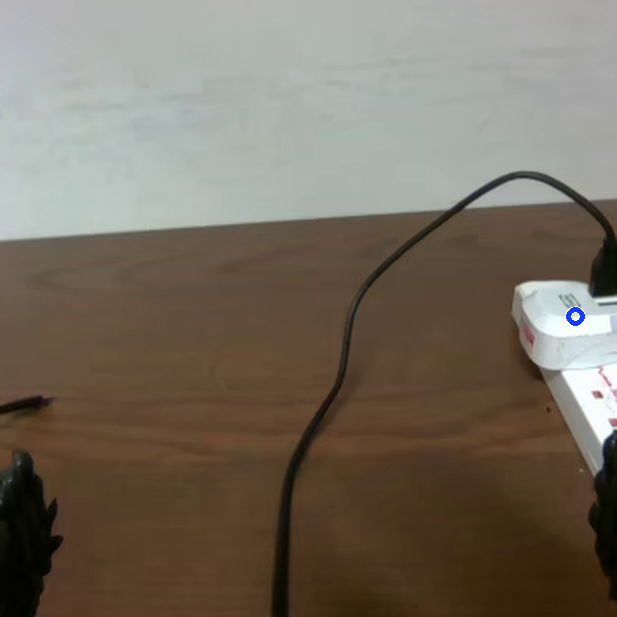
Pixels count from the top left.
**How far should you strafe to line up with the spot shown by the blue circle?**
15.1 cm right

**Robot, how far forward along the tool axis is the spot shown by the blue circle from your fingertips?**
21.6 cm

